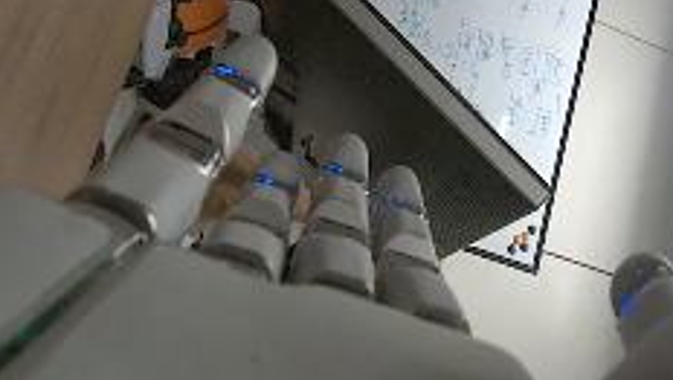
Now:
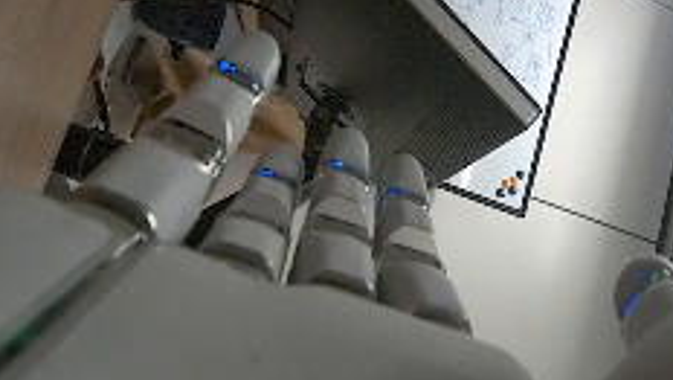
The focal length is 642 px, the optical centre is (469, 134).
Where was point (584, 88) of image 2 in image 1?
[594, 138]
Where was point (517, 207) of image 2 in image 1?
[531, 263]
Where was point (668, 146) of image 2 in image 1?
out of view
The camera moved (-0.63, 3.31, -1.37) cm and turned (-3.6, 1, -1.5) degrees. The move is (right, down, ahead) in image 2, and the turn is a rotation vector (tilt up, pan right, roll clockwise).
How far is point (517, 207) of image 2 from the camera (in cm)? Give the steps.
In image 1: (531, 263)
Lens distortion: small, but non-square pixels can throw off triangulation
Depth ≈ 206.8 cm
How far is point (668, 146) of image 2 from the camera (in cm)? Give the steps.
In image 1: out of view, so can't triangulate
Depth ≈ 249.3 cm
